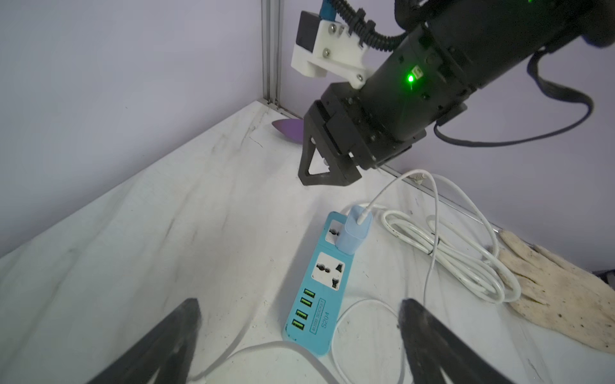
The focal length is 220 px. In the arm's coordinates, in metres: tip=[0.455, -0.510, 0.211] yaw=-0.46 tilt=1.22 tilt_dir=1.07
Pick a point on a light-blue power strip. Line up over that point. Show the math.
Light-blue power strip: pixel (315, 312)
Spot straight below the gripper: (286, 363)
Offset right in the image ≈ 0.029 m
Offset up in the image ≈ 0.041 m
Image right, in the arm's axes = (cos(yaw), sin(yaw)) = (cos(-0.46), sin(-0.46)) = (0.896, -0.444)
Image up, in the arm's axes = (-sin(yaw), cos(yaw)) = (0.444, 0.896)
Move = offset right × image right + offset up × image up = 0.029 × (0.896, -0.444) + 0.041 × (0.444, 0.896) = (0.044, 0.024) m
Goal = tip + move = (0.455, -0.510) + (0.044, 0.024) = (0.499, -0.486) m
Distance to move = √(0.044² + 0.024²) = 0.050 m
Lined up before moving (within 0.02 m)? 0.050 ≥ 0.02, so no
